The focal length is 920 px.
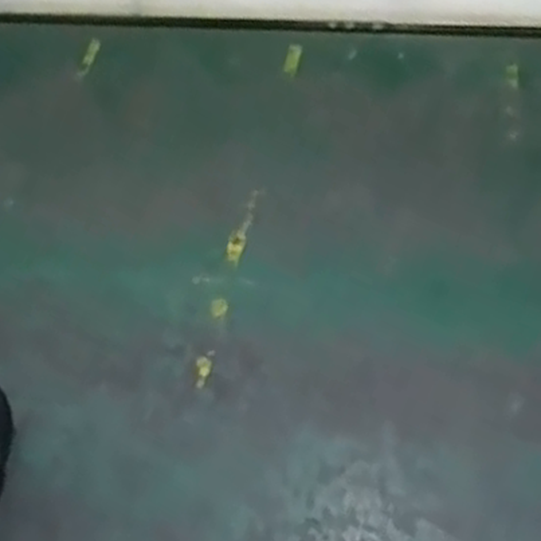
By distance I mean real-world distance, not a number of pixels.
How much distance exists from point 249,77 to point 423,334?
0.43 m

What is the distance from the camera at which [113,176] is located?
1005 millimetres

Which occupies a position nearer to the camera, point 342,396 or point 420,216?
point 342,396

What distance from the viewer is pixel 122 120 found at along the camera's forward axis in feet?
3.53

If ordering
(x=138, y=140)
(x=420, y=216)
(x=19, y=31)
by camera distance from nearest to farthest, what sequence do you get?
1. (x=420, y=216)
2. (x=138, y=140)
3. (x=19, y=31)

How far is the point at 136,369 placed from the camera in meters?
0.80

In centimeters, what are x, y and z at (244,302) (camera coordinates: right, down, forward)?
(-2.4, 2.9, 84.9)

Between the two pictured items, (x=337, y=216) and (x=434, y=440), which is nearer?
(x=434, y=440)

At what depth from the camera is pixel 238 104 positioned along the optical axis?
1051 millimetres

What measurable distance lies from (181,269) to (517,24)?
55.6cm

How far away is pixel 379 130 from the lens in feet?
3.33

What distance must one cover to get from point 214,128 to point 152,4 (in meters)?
0.23

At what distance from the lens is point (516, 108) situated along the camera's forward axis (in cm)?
102.7

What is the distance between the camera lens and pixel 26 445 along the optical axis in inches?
29.94

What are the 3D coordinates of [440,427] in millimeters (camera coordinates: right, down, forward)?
(134, 124, 744)

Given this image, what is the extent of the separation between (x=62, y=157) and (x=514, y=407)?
22.90 inches

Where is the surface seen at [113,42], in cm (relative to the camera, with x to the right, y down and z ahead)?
(-20.2, -29.3, 116.7)

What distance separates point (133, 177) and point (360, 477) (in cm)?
43.8

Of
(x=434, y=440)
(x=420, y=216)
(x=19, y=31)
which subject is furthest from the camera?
(x=19, y=31)

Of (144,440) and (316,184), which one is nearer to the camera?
(144,440)

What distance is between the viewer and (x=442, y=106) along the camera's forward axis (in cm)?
103.6

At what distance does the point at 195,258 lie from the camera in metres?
0.90

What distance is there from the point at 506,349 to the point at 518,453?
9.9 centimetres
